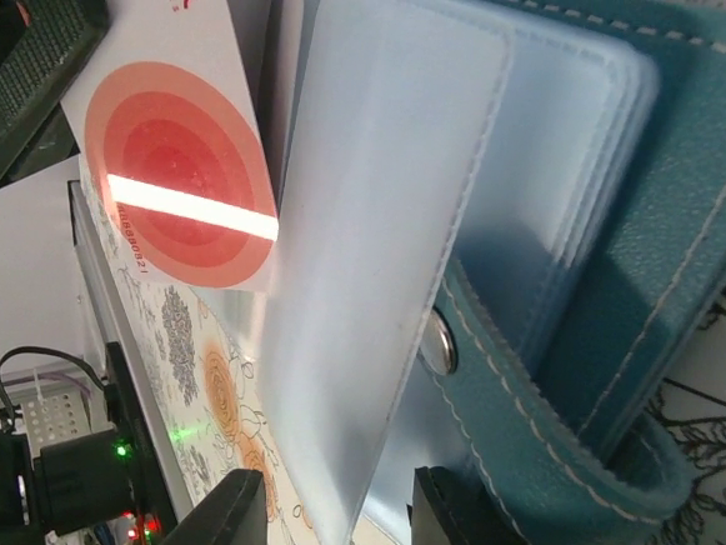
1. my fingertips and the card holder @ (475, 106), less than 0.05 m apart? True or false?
False
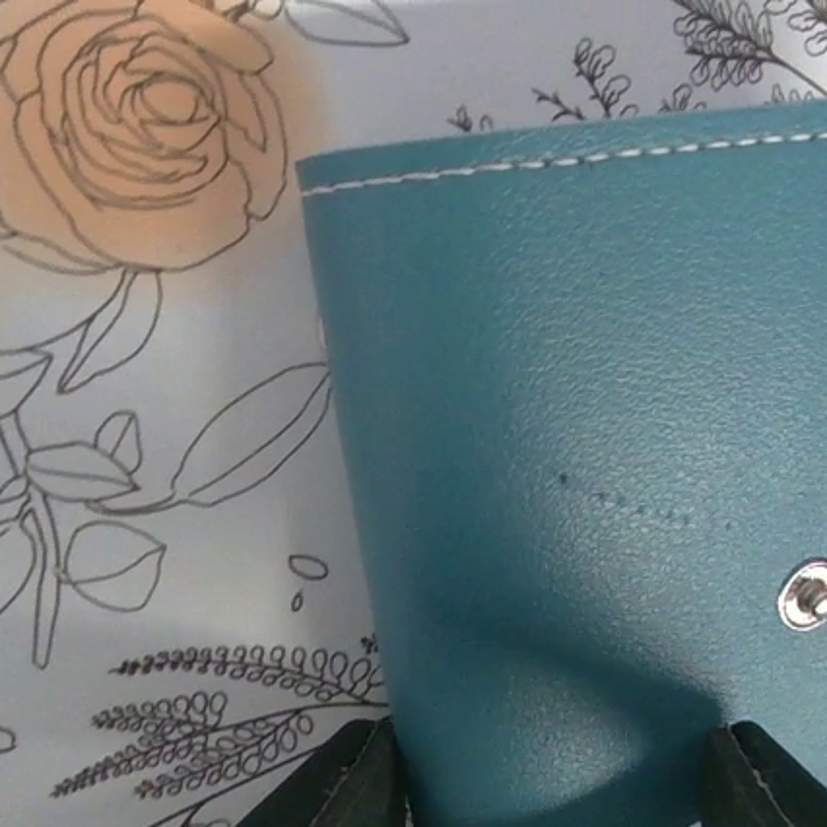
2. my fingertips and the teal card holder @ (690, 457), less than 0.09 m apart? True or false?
True
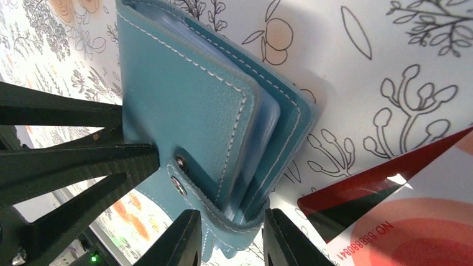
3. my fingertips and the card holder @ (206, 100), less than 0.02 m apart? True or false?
False
